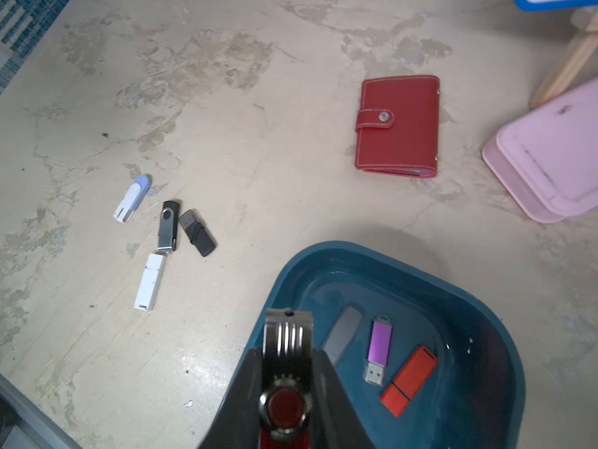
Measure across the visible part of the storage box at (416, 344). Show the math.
Actual span ≈ 17.4 cm
Edges: (246, 344), (514, 344)
Span in the image = 514 - 246 = 268 px
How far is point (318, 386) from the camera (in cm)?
7.6
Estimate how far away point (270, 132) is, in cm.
31.1
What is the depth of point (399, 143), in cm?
25.7
